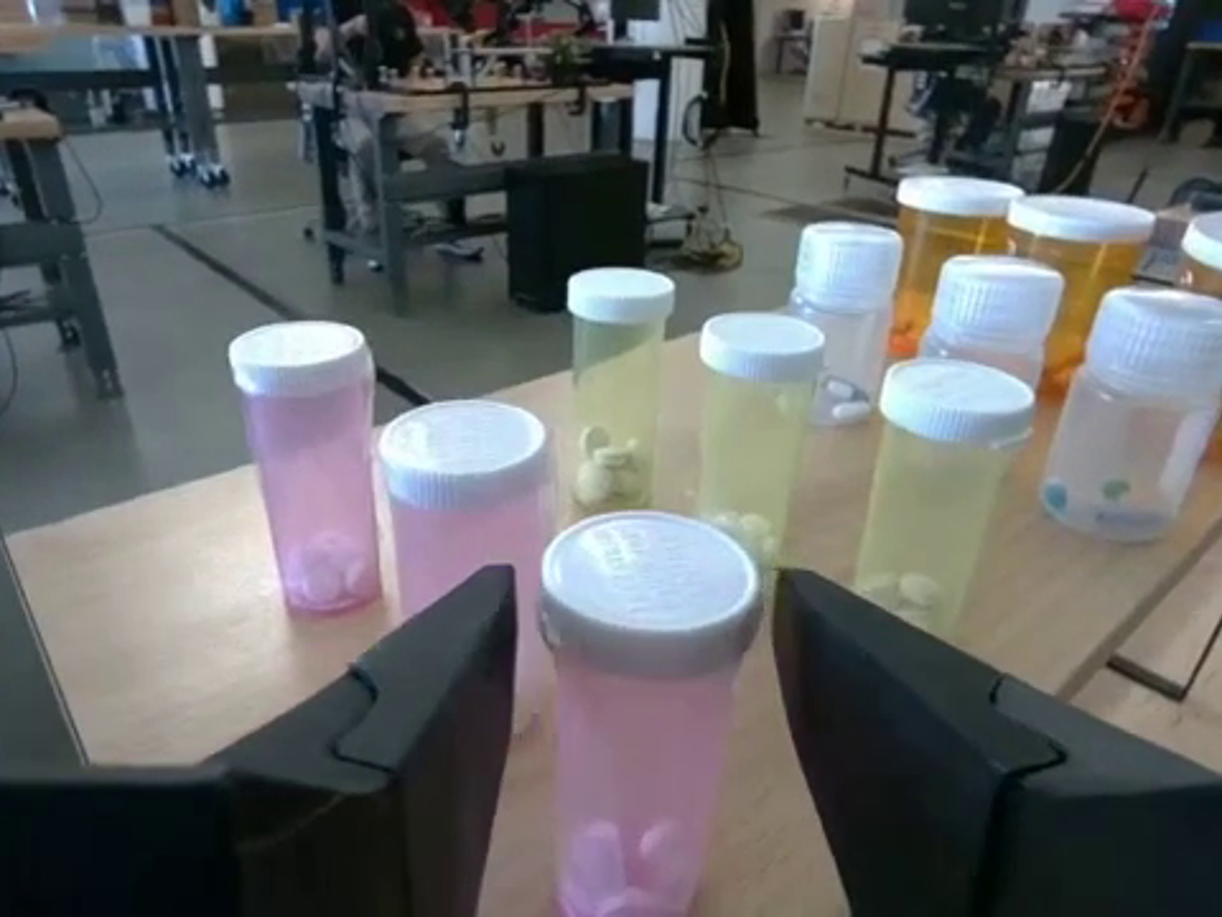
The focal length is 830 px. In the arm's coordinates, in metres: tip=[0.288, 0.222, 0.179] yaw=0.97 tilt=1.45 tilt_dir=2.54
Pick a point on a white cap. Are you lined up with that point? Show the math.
White cap: pixel (650, 582)
Spot straight below the gripper: (662, 609)
Gap right in the image ~ -0.003 m
Gap up in the image ~ -0.007 m, ignoring height (the point only appears above the landing spot because of the viewpoint)
Image right, in the arm's axes = (cos(yaw), sin(yaw)) = (cos(0.97), sin(0.97)) = (0.565, 0.825)
Image up, in the arm's axes = (-sin(yaw), cos(yaw)) = (-0.825, 0.565)
Move = gap right * image right + gap up * image up = -0.003 * (0.565, 0.825) + (-0.007) * (-0.825, 0.565) = (0.004, -0.006) m
Goal = tip + move = (0.288, 0.222) + (0.004, -0.006) = (0.292, 0.216) m
Length of the move = sqrt(0.004**2 + (-0.006)**2) = 0.007 m
Lined up (within 0.02 m)? 0.007 < 0.02, so yes
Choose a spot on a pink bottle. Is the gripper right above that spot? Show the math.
Pink bottle: pixel (301, 360)
Spot straight below the gripper: (662, 609)
Gap right in the image ~ -0.065 m
Gap up in the image ~ 0.062 m
Image right, in the arm's axes = (cos(yaw), sin(yaw)) = (cos(0.97), sin(0.97)) = (0.565, 0.825)
Image up, in the arm's axes = (-sin(yaw), cos(yaw)) = (-0.825, 0.565)
Move = gap right * image right + gap up * image up = -0.065 * (0.565, 0.825) + 0.062 * (-0.825, 0.565) = (-0.088, -0.019) m
Goal = tip + move = (0.288, 0.222) + (-0.088, -0.019) = (0.200, 0.203) m
Length of the move = sqrt((-0.088)**2 + (-0.019)**2) = 0.090 m
Lined up (within 0.02 m)? 0.090 >= 0.02, so no
